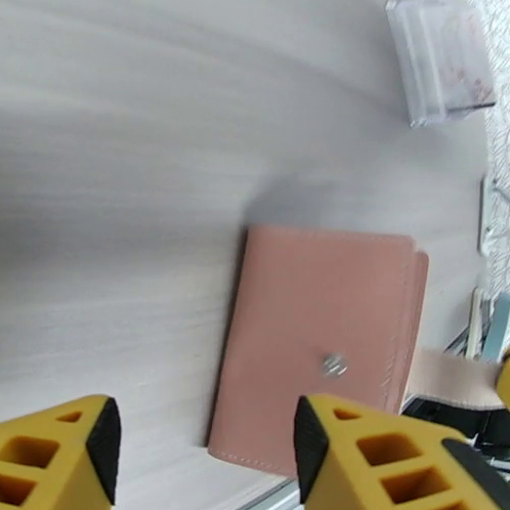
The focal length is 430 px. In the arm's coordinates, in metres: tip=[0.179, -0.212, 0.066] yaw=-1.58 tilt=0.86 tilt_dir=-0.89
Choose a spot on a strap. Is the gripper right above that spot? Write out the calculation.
Strap: at (450, 375)
Where the gripper would land: (79, 356)
Gap right in the image ≈ 0.113 m
Gap up in the image ≈ -0.018 m
Image right, in the arm's axes = (cos(yaw), sin(yaw)) = (cos(-1.58), sin(-1.58)) = (-0.009, -1.000)
Image up, in the arm's axes = (-sin(yaw), cos(yaw)) = (1.000, -0.009)
Move = gap right × image right + gap up × image up = 0.113 × (-0.009, -1.000) + (-0.018) × (1.000, -0.009) = (-0.019, -0.113) m
New position = tip + move = (0.179, -0.212) + (-0.019, -0.113) = (0.160, -0.325) m
Distance to move = √((-0.019)² + (-0.113)²) = 0.115 m
Lined up (within 0.02 m)? 0.115 ≥ 0.02, so no
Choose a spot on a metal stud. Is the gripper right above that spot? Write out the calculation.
Metal stud: at (331, 363)
Where the gripper would land: (79, 356)
Gap right in the image ≈ 0.078 m
Gap up in the image ≈ -0.008 m
Image right, in the arm's axes = (cos(yaw), sin(yaw)) = (cos(-1.58), sin(-1.58)) = (-0.009, -1.000)
Image up, in the arm's axes = (-sin(yaw), cos(yaw)) = (1.000, -0.009)
Move = gap right × image right + gap up × image up = 0.078 × (-0.009, -1.000) + (-0.008) × (1.000, -0.009) = (-0.009, -0.078) m
New position = tip + move = (0.179, -0.212) + (-0.009, -0.078) = (0.170, -0.290) m
Distance to move = √((-0.009)² + (-0.078)²) = 0.079 m
Lined up (within 0.02 m)? 0.079 ≥ 0.02, so no
